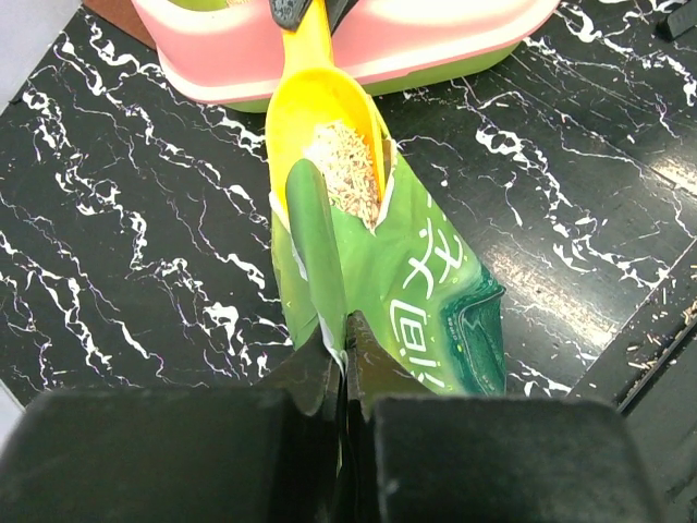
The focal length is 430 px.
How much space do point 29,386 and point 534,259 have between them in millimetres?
555

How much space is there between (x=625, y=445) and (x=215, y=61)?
14.95 inches

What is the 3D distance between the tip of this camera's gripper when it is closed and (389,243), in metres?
0.06

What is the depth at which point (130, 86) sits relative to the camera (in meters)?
0.49

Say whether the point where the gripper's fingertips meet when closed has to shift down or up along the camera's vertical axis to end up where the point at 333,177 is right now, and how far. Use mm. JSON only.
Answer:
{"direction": "up", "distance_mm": 60}

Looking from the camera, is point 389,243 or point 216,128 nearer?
point 389,243

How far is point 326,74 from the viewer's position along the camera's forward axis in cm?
20.5

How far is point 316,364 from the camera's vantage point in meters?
0.10

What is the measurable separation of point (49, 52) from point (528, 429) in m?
0.69

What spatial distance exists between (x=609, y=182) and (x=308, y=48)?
0.30m

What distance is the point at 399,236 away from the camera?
205mm

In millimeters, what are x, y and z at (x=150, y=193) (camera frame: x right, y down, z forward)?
(-222, -81, 471)

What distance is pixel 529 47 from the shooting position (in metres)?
0.40

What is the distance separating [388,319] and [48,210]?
49.1 centimetres

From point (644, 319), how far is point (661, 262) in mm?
51

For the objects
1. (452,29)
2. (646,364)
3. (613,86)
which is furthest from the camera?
(613,86)

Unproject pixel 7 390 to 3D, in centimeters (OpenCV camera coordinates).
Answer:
(-39.4, 14.3, 48.2)

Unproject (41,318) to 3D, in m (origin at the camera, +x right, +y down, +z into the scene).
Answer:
(-0.356, 0.061, 0.484)

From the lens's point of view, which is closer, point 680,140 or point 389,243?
point 389,243

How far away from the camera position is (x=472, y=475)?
0.101 ft

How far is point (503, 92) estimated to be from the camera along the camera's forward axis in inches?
15.65

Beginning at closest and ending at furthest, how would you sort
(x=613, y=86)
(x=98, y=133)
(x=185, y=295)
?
(x=613, y=86) < (x=185, y=295) < (x=98, y=133)

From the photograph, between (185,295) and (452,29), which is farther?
(185,295)

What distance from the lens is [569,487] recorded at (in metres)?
0.03

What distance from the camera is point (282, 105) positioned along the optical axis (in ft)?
0.69

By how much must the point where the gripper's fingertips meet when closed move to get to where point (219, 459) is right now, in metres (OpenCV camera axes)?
(-0.010, -0.002, -0.111)

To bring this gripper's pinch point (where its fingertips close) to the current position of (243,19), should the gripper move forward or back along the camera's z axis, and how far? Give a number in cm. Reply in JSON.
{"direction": "forward", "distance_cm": 15.6}
